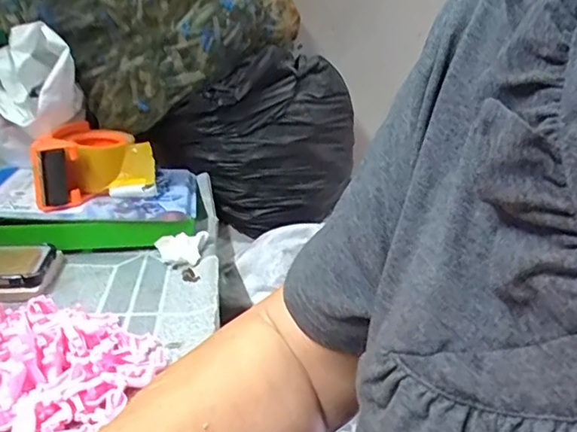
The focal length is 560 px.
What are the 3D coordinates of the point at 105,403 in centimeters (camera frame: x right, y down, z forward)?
(-13.0, 13.2, 39.8)

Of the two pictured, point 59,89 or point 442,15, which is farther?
point 59,89

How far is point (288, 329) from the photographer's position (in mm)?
324

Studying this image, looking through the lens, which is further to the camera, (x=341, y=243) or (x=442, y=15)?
(x=341, y=243)

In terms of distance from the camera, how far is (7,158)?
723 millimetres

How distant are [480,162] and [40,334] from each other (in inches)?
13.58

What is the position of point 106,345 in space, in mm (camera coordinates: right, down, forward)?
(-144, 103, 447)

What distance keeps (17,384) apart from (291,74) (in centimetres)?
55.3

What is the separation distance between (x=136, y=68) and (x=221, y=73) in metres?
0.105

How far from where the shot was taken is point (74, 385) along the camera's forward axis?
394mm

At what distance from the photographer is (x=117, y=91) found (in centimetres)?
68.9

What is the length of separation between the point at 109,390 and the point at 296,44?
0.676 metres

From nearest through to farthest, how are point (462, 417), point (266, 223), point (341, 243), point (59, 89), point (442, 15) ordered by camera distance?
point (462, 417)
point (442, 15)
point (341, 243)
point (59, 89)
point (266, 223)

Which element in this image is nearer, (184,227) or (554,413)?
(554,413)

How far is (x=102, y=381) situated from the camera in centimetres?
40.6

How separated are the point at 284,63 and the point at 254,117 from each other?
0.324ft

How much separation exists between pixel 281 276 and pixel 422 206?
1.648 ft

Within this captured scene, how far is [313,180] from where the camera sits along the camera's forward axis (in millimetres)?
800

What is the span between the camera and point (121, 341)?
462 mm

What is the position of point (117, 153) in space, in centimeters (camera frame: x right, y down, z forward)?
(-20.4, -7.5, 67.1)

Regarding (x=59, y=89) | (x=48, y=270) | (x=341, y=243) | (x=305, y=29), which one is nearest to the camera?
(x=341, y=243)

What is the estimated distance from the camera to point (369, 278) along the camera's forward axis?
28.3cm

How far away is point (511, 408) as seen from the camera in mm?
197
